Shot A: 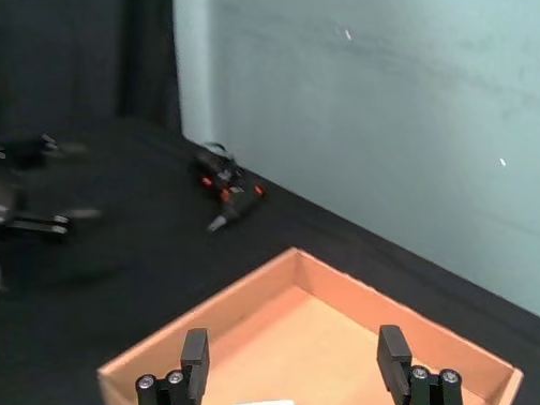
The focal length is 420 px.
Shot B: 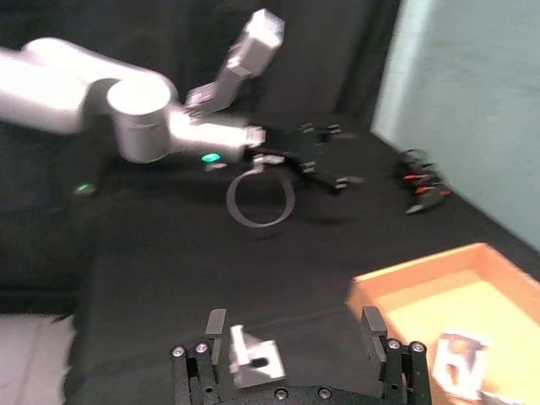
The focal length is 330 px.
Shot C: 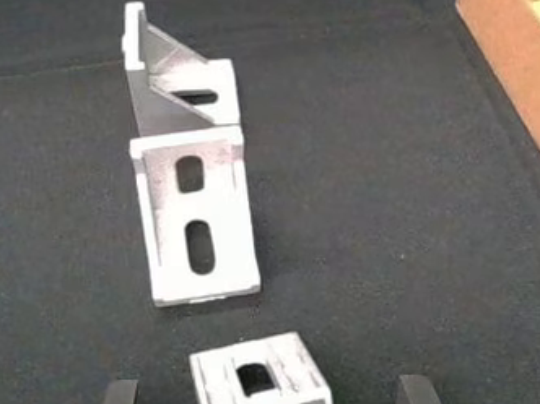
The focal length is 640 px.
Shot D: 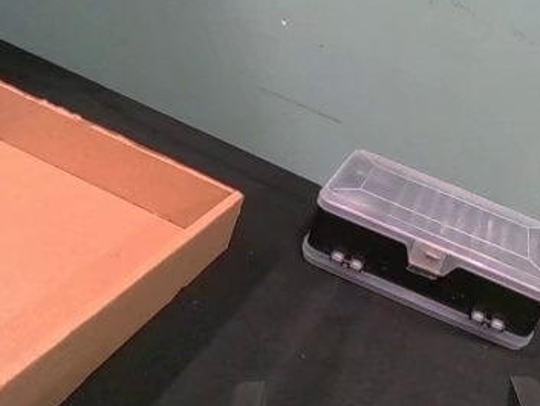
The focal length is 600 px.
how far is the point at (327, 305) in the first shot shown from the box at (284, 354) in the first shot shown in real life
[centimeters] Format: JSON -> {"answer_cm": 7.1}
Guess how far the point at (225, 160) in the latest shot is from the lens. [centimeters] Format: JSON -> {"answer_cm": 47.4}
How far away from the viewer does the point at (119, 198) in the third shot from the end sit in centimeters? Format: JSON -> {"answer_cm": 47.1}
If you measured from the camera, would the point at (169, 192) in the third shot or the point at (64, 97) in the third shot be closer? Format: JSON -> {"answer": "point at (169, 192) in the third shot"}
